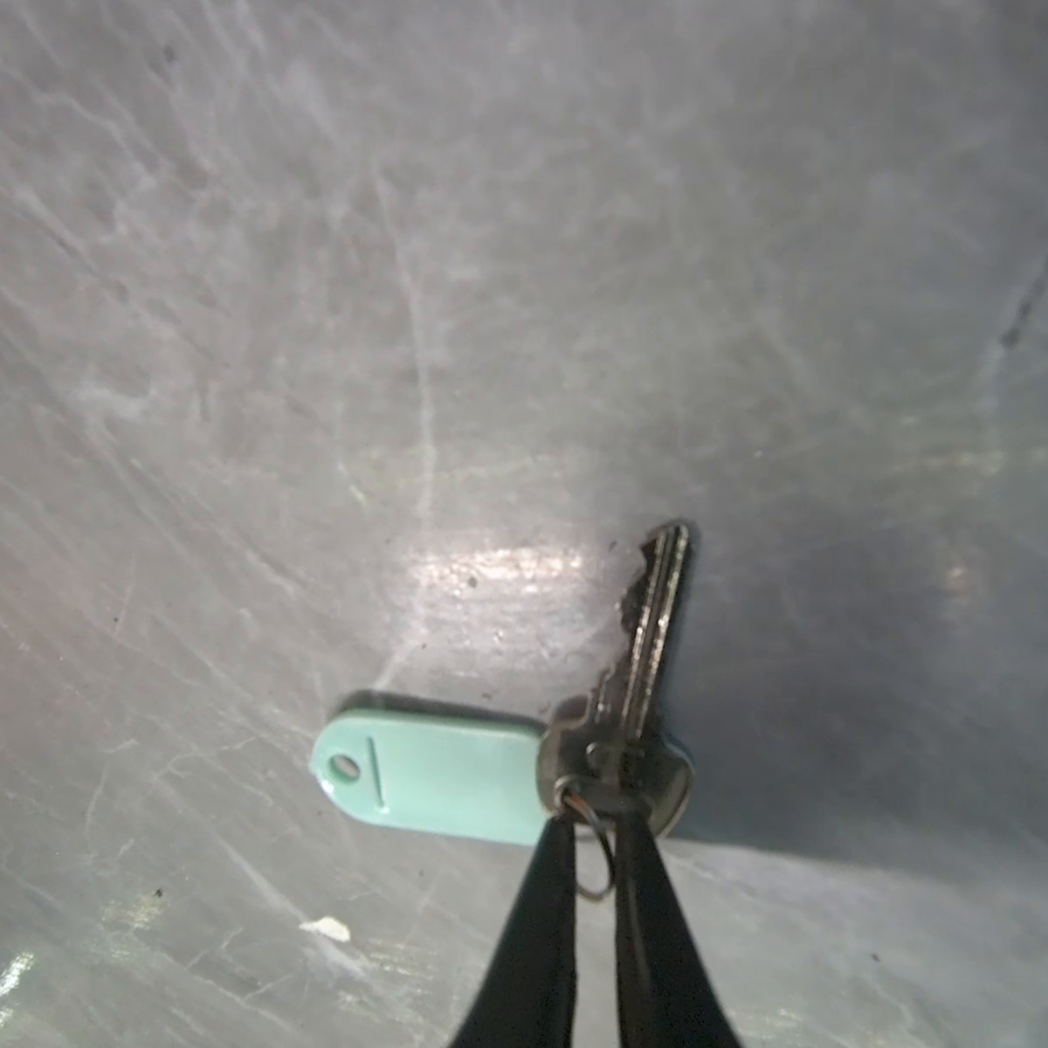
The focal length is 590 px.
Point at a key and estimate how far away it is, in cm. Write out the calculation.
Position in the image: (605, 744)
Edge pixels: (604, 809), (678, 522)
Size in pixels = sqrt((678 - 604)**2 + (809 - 522)**2) = 296 px
Actual size ~ 4.6 cm
Depth = focal length * actual size / size in pixels = 590 * 4.6 / 296 = 9.2 cm
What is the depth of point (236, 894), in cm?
13.9
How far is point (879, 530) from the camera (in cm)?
7.3
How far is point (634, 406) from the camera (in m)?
0.07
